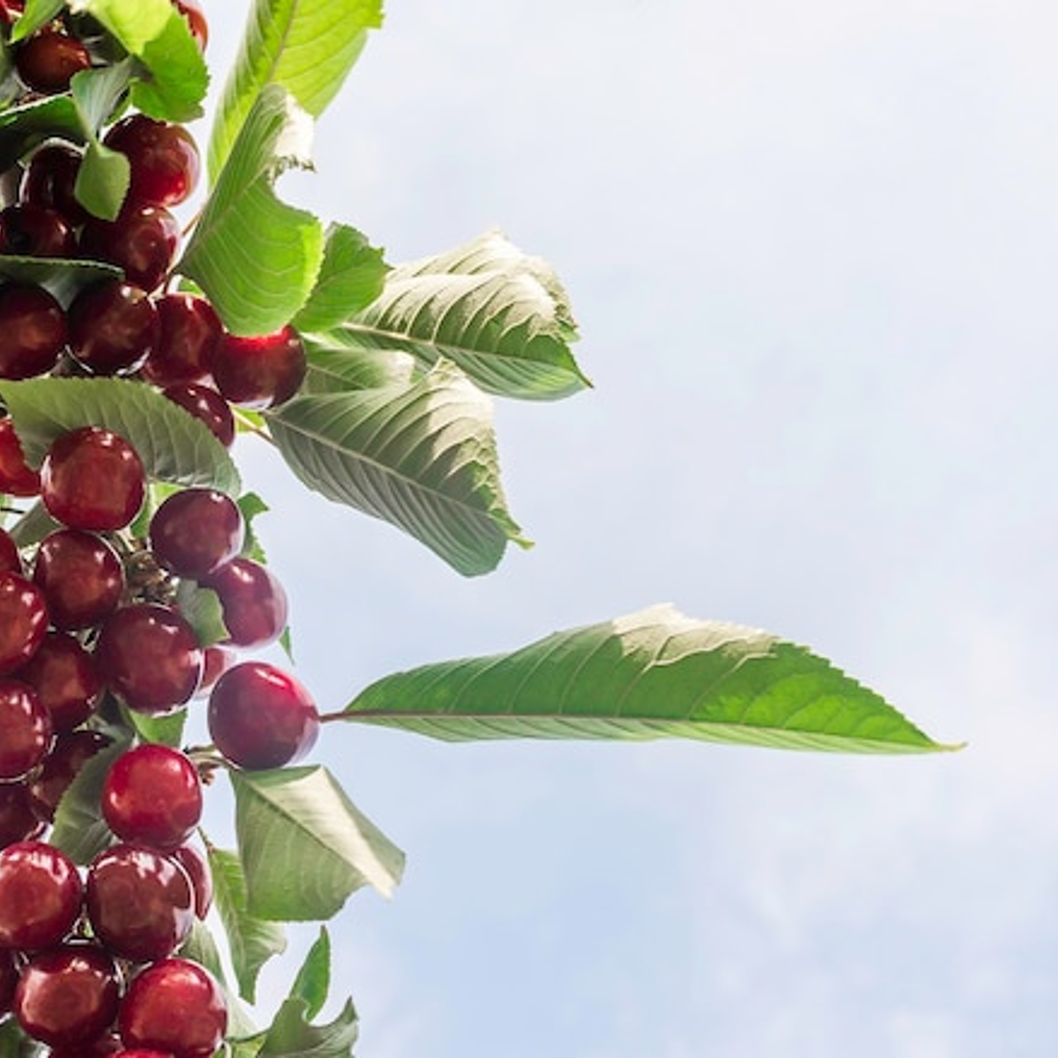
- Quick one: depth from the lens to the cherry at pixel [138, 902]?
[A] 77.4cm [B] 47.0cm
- B
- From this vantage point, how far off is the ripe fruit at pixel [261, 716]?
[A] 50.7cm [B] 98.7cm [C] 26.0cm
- A
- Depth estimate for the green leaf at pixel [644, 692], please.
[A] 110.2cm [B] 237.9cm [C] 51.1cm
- C
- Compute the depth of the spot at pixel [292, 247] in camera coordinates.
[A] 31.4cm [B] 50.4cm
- B
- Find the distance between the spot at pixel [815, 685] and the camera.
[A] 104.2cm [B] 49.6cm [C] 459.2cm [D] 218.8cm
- B
